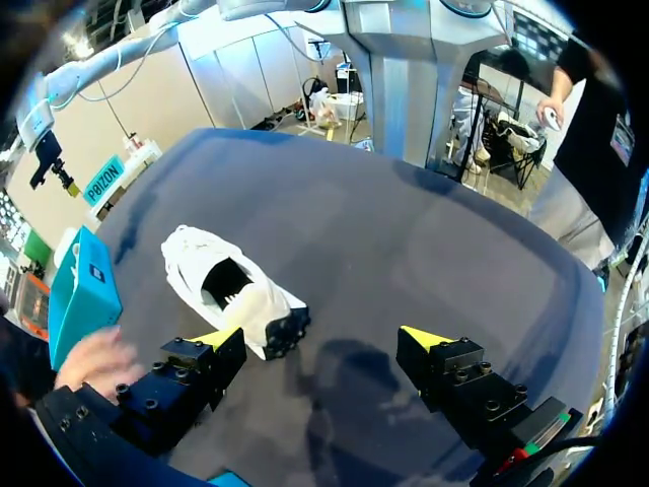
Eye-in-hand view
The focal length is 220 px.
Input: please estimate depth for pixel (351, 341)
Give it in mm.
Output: 248 mm.
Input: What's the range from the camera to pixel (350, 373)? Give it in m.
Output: 0.226 m.
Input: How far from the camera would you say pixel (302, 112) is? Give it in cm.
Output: 223.1 cm.
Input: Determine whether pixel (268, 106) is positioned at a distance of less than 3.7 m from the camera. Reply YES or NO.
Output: YES.
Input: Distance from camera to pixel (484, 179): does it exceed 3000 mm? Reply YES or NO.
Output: NO.
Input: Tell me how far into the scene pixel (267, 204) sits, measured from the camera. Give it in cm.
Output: 40.1 cm.
